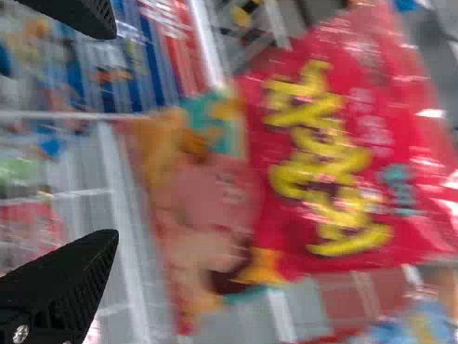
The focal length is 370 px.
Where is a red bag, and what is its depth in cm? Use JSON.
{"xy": [366, 178], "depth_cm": 21.2}
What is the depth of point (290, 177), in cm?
22.3
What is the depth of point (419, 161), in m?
0.21
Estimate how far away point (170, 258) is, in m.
0.25
